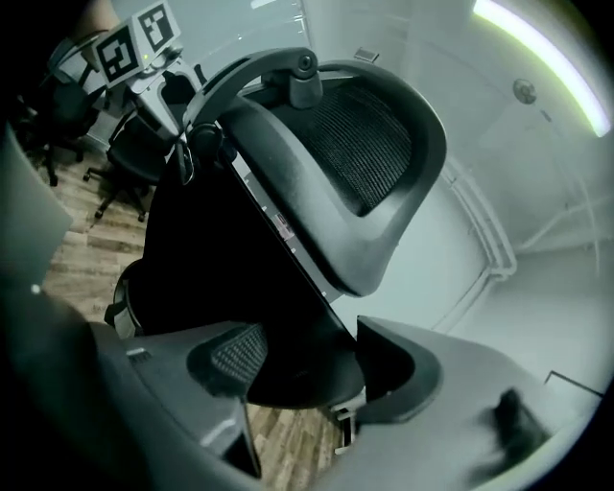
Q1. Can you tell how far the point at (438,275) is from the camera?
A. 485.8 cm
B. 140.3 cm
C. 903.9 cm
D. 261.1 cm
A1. B

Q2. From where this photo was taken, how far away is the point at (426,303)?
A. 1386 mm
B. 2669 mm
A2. A

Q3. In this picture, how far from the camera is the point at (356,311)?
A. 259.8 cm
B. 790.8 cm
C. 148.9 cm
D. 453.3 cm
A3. C

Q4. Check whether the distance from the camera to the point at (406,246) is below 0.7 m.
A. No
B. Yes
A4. A

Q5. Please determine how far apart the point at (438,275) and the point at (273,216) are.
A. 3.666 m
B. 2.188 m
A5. B

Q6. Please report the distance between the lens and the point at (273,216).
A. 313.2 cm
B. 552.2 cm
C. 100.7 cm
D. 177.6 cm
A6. D

